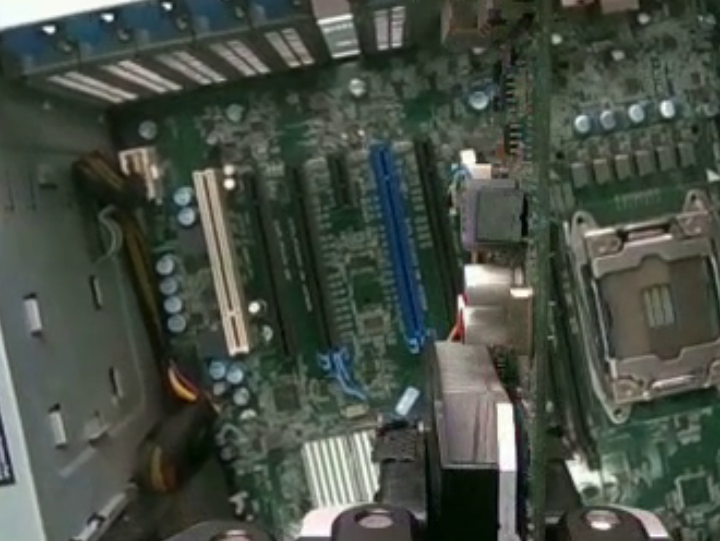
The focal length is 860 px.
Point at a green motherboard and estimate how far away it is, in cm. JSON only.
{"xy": [319, 173], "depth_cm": 40.6}
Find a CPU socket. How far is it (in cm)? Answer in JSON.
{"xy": [653, 278], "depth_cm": 40.8}
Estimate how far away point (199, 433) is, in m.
0.355
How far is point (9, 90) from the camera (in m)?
0.300
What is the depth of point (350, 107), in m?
0.406
